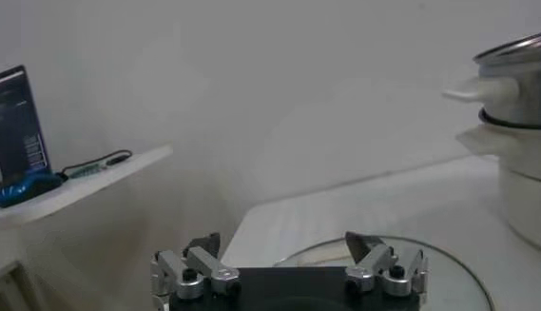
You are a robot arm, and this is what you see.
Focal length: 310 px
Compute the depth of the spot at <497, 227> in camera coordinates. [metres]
0.407 metres.
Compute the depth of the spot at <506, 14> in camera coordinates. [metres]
0.600 metres.
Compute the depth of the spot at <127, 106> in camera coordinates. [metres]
0.774 metres.
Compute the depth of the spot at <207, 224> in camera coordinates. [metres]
0.823 metres.
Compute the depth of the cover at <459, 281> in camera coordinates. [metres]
0.336 metres.
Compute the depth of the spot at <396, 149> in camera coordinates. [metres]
0.697 metres.
